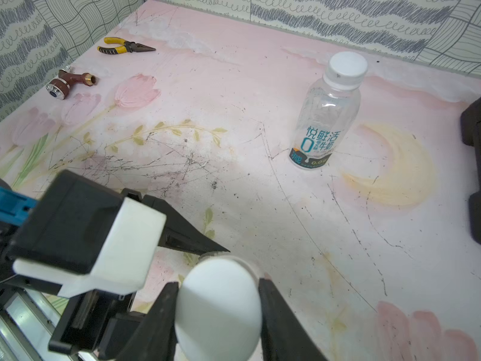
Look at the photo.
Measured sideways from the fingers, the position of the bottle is 134 mm to the right.
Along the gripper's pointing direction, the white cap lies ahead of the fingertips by 177 mm.
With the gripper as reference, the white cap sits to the right.
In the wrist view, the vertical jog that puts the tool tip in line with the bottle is 49 mm up.
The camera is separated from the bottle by 242 mm.
